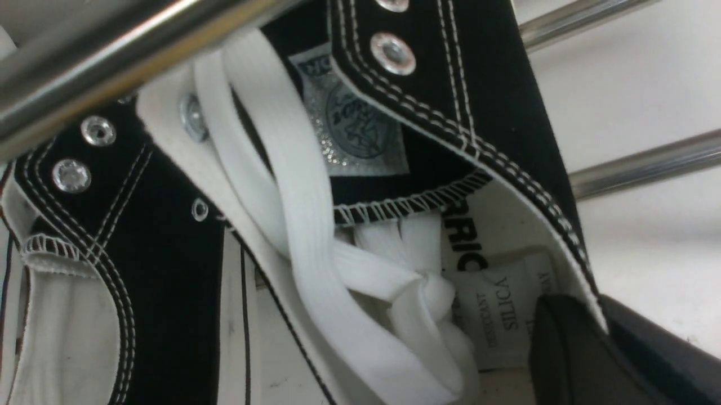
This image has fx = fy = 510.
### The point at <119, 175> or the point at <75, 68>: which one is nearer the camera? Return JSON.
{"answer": "point at <75, 68>"}

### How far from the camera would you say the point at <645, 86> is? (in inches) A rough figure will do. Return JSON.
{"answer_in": 9}

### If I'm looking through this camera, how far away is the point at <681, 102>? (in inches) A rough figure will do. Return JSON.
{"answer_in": 9}

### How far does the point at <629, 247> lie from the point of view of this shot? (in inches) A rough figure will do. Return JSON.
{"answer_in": 9}

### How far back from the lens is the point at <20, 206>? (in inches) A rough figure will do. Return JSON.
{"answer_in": 6}

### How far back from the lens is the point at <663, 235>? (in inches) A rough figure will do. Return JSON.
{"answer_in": 9}

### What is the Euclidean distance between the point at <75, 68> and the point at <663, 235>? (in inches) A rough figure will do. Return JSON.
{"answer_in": 9}

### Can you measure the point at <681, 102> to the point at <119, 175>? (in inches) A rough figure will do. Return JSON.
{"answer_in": 9}

